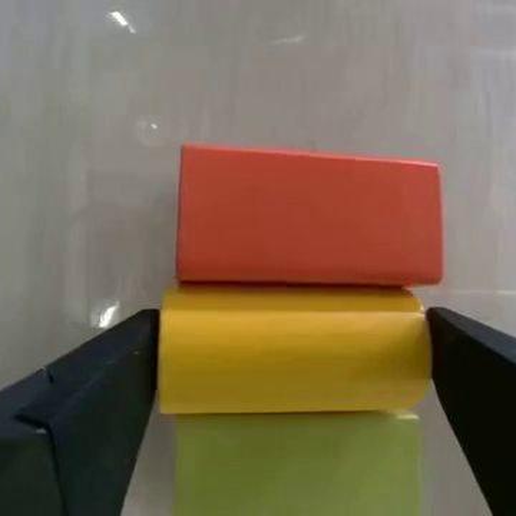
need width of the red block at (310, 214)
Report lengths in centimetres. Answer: Roughly 2.8 centimetres.
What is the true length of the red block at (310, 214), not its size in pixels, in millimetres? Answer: Roughly 57 millimetres.
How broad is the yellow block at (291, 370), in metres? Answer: Roughly 0.026 metres.
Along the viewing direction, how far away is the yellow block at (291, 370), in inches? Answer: Roughly 3.8 inches.
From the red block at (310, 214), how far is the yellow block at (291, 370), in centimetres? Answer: Roughly 3.3 centimetres.
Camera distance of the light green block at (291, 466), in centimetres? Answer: Roughly 10.2 centimetres.
